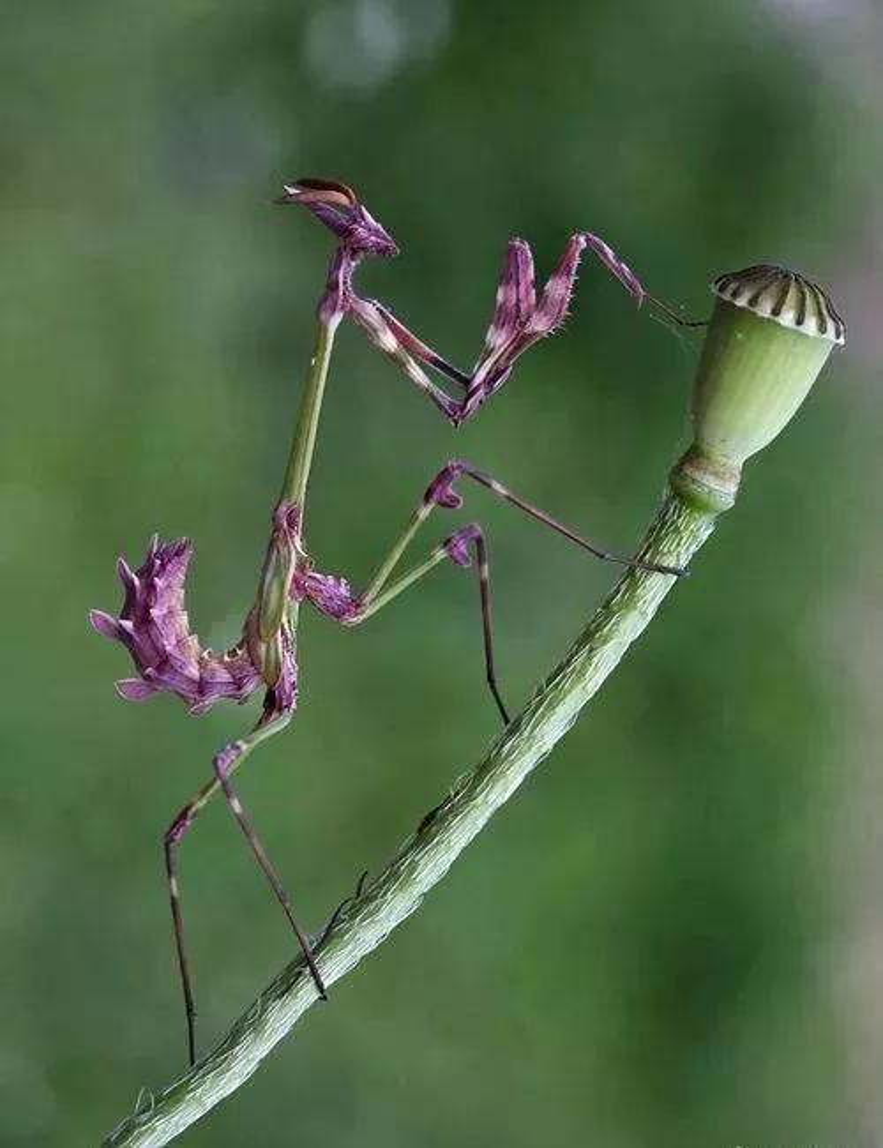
Ignoring perspective, which is bigger, the green seed pod at (753, 371) or the purple mantis at (288, 546)?
bigger is the purple mantis
The purple mantis at (288, 546) less wide than 0.06 m? Return a boolean.
True
